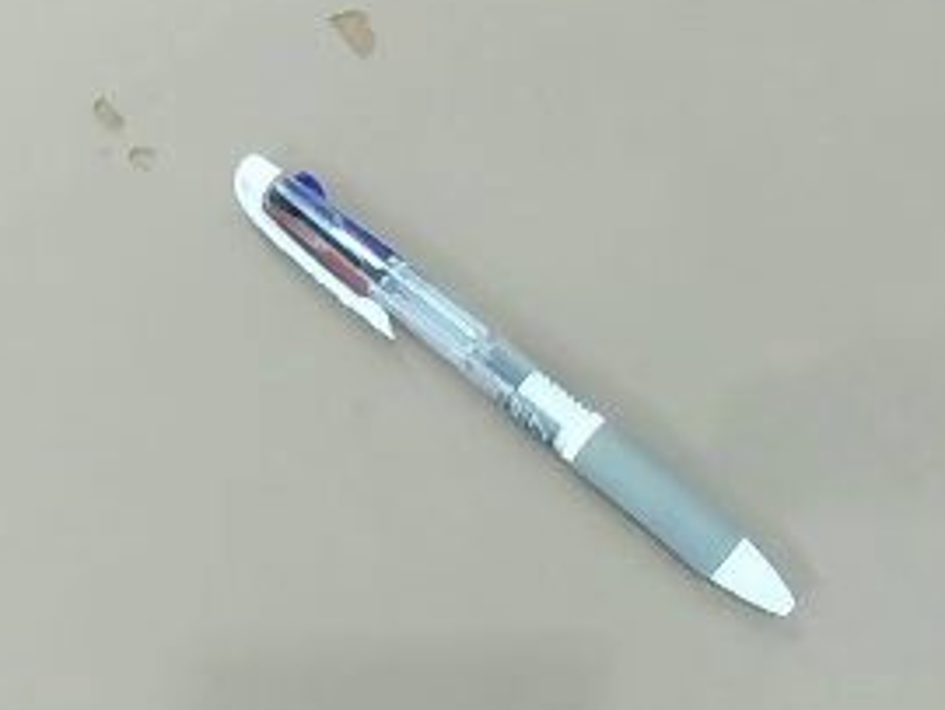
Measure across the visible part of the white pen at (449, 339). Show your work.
Physical size ≈ 14.1 cm
Edge pixels: (239, 166), (781, 614)
Size in pixels = √((781 − 239)² + (614 − 166)²) = 703 px
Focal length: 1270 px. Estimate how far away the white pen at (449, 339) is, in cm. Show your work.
Distance = focal length × physical size ÷ size in pixels = 1270 × 14.1 ÷ 703 = 25.5 cm
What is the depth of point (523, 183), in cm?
25.5
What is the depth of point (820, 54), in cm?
24.9
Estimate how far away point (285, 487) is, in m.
0.255
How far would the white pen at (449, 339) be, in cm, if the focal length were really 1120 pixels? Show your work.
Distance = focal length × physical size ÷ size in pixels = 1120 × 14.1 ÷ 703 = 22.5 cm
